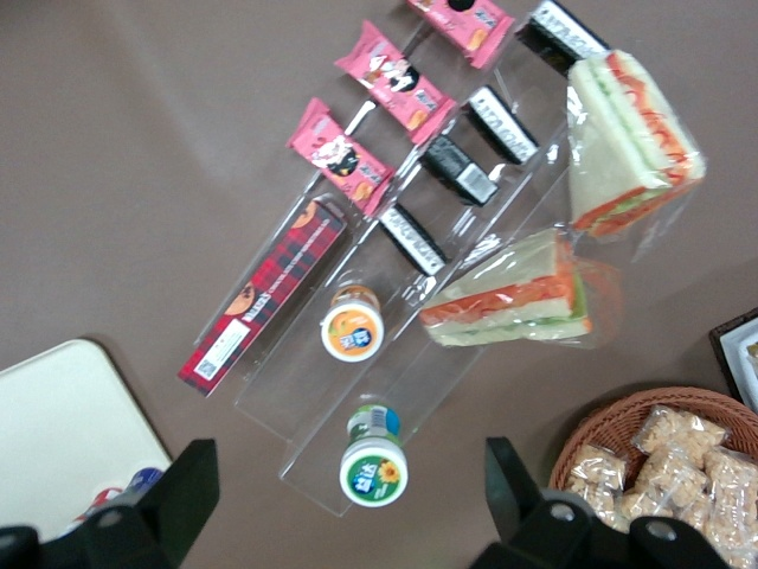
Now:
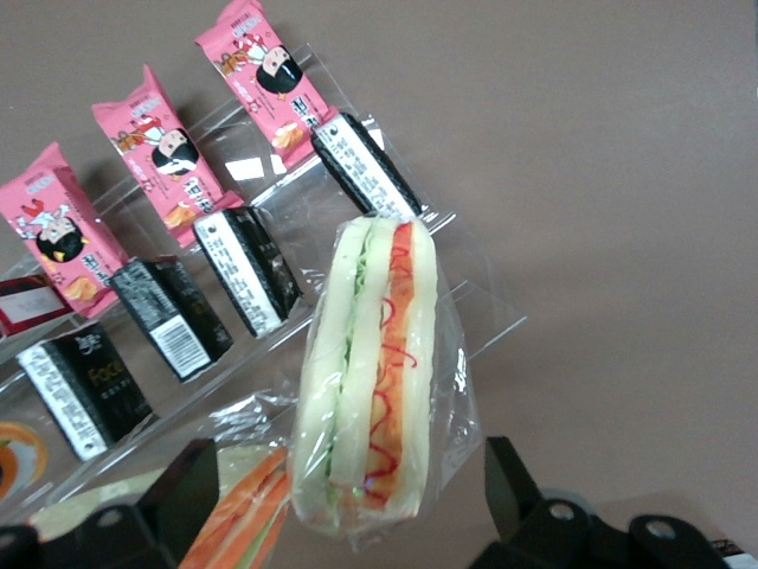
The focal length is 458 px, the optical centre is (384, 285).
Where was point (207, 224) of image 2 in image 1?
[477, 98]
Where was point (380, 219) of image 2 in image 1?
[592, 57]
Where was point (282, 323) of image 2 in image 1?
[537, 149]
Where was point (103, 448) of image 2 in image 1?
[442, 264]
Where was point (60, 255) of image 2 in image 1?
[345, 171]
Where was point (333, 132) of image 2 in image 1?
[544, 12]
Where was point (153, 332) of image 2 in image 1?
[458, 178]
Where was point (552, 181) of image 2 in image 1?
[659, 20]
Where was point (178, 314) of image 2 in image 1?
[471, 163]
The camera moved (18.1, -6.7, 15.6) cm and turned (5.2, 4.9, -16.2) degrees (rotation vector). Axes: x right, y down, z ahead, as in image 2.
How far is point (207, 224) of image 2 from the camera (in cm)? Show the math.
Match in image 1: (477, 98)
Lens distortion: small
Corrected for the turn = (477, 98) rotated by (-5.2, -4.9, 16.2) degrees = (476, 173)
Disparity in x = 476 - 207 = 269 px
Pixels from centre = 476 - 384 = 92 px
Depth = (focal length * move right - pixels from centre * move ahead) / disparity = (458 * 18.1 - 92 * 15.6) / 269 = (8289.8 - 1435.2) / 269 = 6854.6 / 269 = 25.5 cm
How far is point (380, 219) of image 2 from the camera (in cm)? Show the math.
Match in image 1: (592, 57)
Lens distortion: small
Corrected for the turn = (592, 57) rotated by (-5.2, -4.9, 16.2) degrees = (586, 170)
Disparity in x = 586 - 380 = 206 px
Pixels from centre = 586 - 384 = 202 px
Depth = (focal length * move right - pixels from centre * move ahead) / disparity = (458 * 18.1 - 202 * 15.6) / 206 = (8289.8 - 3151.2) / 206 = 5138.6 / 206 = 24.9 cm
